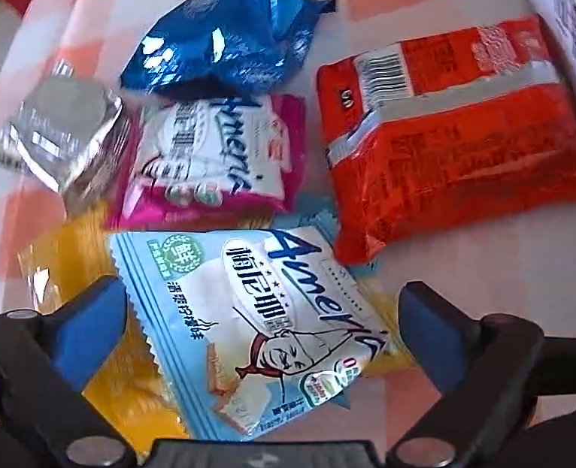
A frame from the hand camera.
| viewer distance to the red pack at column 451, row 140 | 19 cm |
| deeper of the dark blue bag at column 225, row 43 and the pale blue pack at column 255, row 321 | The dark blue bag |
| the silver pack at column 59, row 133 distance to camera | 27 cm |
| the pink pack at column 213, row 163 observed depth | 22 cm |
